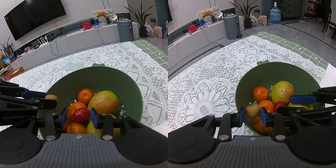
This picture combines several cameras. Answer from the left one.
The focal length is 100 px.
<question>Guess how far the TV bench located at column 67, row 38 is from the lens. Tell me briefly.</question>
<answer>Somewhere near 5.0 feet.</answer>
<question>Depth reading at the spot at column 78, row 24? Tell me briefly.</question>
<answer>Depth: 5.3 feet.</answer>
<question>In this picture, how far from the camera is the spot at column 48, row 51? Tell me briefly.</question>
<answer>Estimated at 5.4 feet.</answer>
